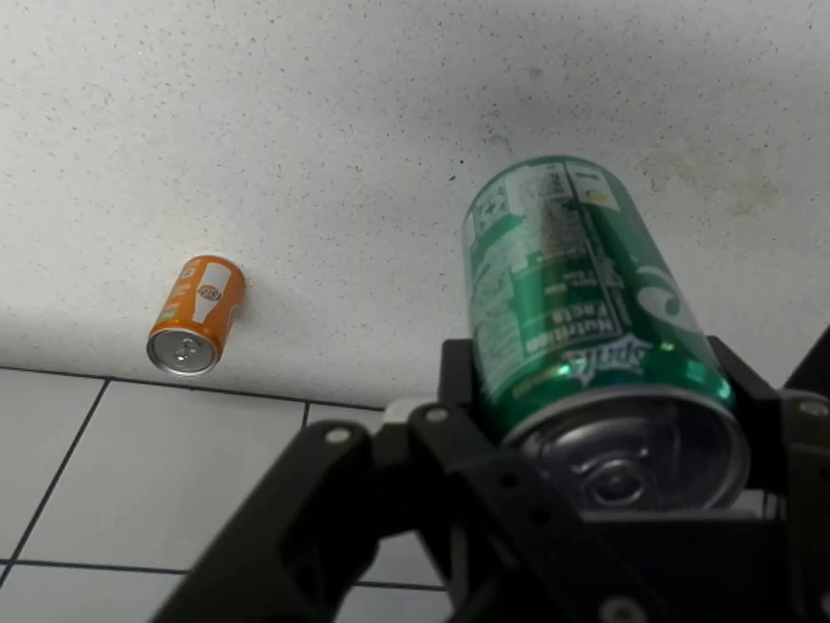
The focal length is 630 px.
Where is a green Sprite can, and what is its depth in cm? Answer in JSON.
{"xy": [608, 394], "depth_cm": 12.3}
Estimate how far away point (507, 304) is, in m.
0.150
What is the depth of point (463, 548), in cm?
10.1
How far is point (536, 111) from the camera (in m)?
0.507
